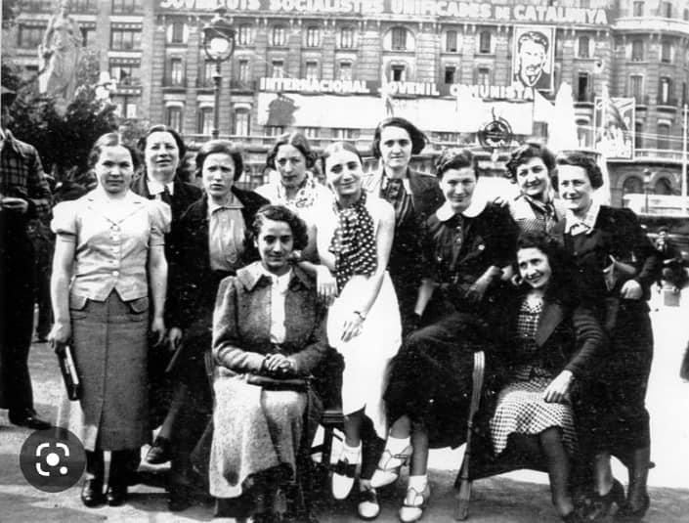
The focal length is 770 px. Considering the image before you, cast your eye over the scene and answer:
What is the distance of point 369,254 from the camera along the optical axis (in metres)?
3.56

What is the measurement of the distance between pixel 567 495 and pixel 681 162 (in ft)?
10.1

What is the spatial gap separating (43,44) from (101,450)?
254 centimetres

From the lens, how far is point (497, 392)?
3.46 meters

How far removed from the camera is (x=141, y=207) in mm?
3496

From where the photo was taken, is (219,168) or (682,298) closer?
(219,168)

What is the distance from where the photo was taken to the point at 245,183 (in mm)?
4559

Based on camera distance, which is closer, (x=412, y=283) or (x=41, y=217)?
(x=412, y=283)

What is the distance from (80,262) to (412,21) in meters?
2.42

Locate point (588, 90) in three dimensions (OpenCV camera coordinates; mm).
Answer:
(1450, -1015, 4547)

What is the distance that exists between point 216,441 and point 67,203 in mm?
1258

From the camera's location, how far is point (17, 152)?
4410 millimetres

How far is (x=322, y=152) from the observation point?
3994mm

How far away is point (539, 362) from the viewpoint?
3441 mm

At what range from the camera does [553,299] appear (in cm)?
344

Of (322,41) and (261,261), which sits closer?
(261,261)

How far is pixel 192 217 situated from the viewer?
3.71 metres

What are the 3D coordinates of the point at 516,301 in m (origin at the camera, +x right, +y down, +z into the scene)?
(0.79, 0.18, 3.51)

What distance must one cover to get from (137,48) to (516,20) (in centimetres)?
229

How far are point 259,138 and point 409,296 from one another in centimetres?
175

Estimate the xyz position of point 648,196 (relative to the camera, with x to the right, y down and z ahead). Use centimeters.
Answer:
(192, -41, 484)
